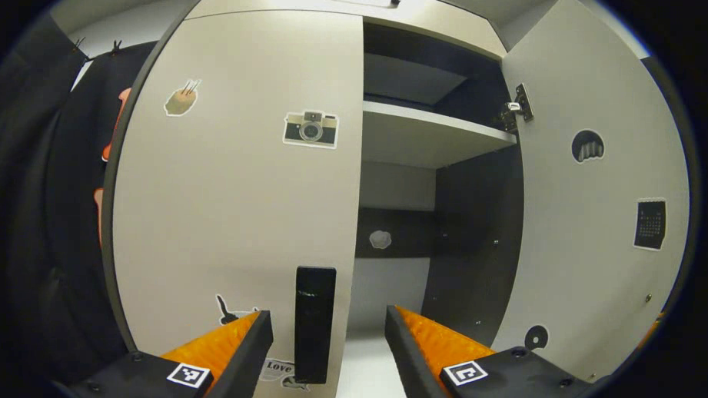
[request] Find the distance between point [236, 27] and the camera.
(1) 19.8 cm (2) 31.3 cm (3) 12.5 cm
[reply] 1
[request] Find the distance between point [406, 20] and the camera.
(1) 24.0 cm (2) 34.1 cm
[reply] 1
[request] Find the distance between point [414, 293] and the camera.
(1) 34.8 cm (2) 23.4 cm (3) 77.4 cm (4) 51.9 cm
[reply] 4
